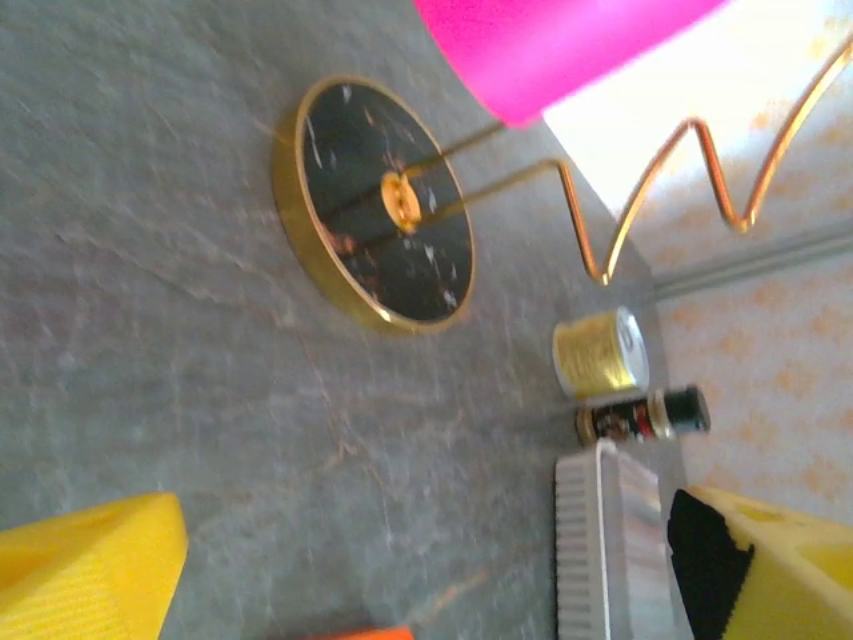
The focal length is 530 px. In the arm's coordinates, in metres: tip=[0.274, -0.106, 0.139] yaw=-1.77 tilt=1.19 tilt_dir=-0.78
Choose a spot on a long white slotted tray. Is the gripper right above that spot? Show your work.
Long white slotted tray: pixel (611, 540)
Where the gripper would land: (102, 536)
Gap right in the picture ≈ 0.314 m
Gap up in the picture ≈ 0.005 m
Picture right, in the arm's axes = (cos(yaw), sin(yaw)) = (cos(-1.77), sin(-1.77)) = (-0.198, -0.980)
Picture up, in the arm's axes = (-sin(yaw), cos(yaw)) = (0.980, -0.198)
Move = gap right × picture right + gap up × picture up = 0.314 × (-0.198, -0.980) + 0.005 × (0.980, -0.198) = (-0.057, -0.309) m
Target = tip + move = (0.274, -0.106) + (-0.057, -0.309) = (0.217, -0.415) m
Distance to move = √((-0.057)² + (-0.309)²) = 0.314 m
Lined up (within 0.02 m)? 0.314 ≥ 0.02, so no
